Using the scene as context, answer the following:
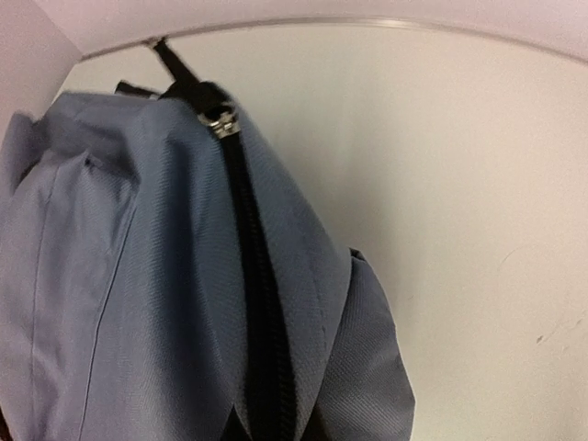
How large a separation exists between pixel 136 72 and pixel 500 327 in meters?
0.666

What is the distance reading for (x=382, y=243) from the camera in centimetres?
30.8

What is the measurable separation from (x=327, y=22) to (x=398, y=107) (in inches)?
8.11

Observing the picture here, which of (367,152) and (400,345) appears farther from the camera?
(367,152)

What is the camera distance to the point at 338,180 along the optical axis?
0.340 m

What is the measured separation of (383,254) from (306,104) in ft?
0.690

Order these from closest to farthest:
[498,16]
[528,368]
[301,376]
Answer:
[301,376] → [528,368] → [498,16]

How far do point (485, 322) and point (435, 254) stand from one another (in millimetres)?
88

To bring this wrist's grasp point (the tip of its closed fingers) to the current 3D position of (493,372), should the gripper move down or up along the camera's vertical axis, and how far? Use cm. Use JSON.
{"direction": "down", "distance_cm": 9.7}

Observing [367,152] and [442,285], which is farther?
[367,152]

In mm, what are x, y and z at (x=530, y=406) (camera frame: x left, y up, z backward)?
(-247, -189, -217)

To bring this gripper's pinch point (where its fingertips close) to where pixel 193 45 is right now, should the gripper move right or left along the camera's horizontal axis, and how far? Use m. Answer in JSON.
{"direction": "left", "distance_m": 0.167}

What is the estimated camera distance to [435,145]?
330mm

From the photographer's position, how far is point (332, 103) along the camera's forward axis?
37.7cm

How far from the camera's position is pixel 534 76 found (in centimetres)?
33.1

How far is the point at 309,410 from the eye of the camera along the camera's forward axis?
68mm

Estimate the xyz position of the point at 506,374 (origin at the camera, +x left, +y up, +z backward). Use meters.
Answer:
(-0.217, -0.152, -0.236)

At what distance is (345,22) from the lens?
42.8 centimetres

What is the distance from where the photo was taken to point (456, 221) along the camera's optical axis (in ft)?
0.978

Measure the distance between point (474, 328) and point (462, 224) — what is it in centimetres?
10.7

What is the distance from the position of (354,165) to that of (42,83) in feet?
2.342

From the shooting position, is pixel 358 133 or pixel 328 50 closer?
pixel 358 133

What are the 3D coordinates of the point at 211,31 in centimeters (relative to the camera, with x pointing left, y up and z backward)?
(13.5, 34.0, -48.8)

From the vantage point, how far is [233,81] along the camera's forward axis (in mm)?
425

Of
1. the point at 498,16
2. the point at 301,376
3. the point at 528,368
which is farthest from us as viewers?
the point at 498,16

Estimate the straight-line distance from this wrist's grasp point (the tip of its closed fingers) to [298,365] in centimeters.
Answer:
1.0

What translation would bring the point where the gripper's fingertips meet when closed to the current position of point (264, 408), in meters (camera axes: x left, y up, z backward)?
(0.009, -0.002, 0.015)
